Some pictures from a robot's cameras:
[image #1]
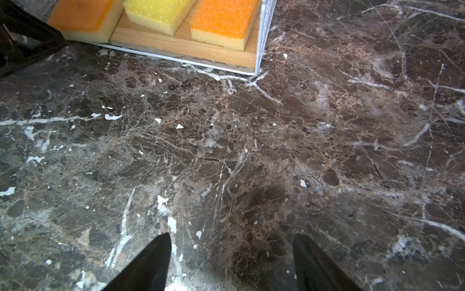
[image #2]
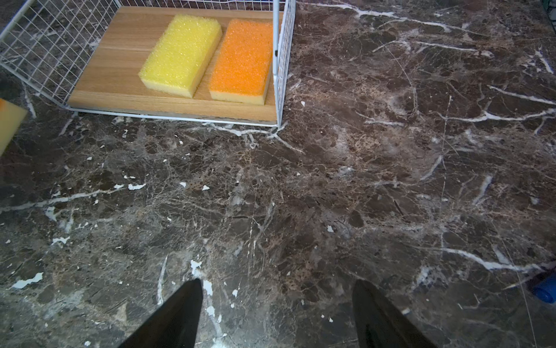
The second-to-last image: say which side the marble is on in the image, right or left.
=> Left
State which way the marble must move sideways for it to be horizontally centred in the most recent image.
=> Left
